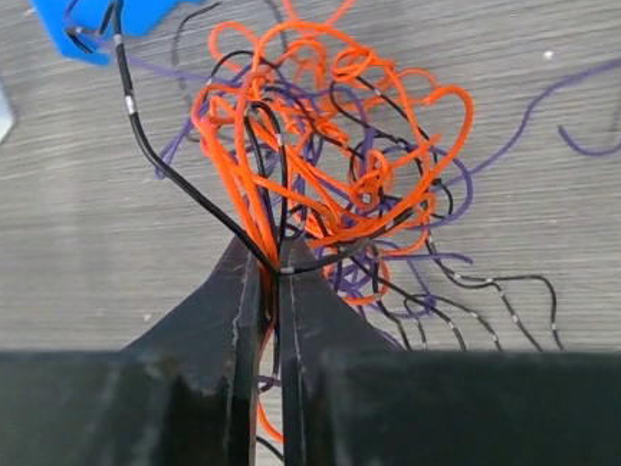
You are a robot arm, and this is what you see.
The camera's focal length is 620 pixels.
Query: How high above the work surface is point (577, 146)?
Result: Measured up from the work surface, point (577, 146) is at 0.0cm.
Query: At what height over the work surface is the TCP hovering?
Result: The tool tip's height over the work surface is 15.9cm.
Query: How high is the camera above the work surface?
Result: The lens's height over the work surface is 29.4cm.
